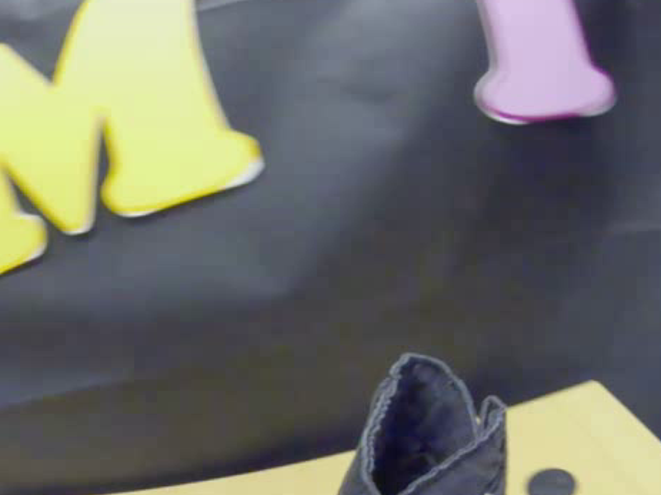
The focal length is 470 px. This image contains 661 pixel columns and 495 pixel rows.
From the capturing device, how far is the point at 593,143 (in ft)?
1.409

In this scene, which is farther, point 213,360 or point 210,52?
point 213,360

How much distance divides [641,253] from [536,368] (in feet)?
0.700

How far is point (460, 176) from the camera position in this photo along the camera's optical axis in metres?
0.418

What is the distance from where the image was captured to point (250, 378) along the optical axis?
448 mm

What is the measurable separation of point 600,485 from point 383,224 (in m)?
0.352

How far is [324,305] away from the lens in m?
0.433

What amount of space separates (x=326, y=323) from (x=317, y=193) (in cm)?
14.2

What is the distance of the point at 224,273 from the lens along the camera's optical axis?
41.4 cm

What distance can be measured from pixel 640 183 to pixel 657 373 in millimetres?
301

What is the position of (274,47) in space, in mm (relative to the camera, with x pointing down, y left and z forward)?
(-208, 52, 379)

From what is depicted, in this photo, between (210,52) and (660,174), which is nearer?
(210,52)

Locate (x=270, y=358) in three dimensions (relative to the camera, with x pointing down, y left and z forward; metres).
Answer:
(0.124, 0.061, 0.443)

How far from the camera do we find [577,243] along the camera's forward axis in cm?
45.8

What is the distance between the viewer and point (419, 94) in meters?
0.396

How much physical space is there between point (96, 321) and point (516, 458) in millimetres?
462

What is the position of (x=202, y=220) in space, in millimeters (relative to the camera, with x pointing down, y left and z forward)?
(-31, 115, 404)

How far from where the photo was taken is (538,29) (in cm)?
39.0

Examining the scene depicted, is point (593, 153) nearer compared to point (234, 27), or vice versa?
point (234, 27)

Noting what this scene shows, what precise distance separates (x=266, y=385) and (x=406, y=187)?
265mm

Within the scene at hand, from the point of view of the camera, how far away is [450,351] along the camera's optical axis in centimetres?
47.2
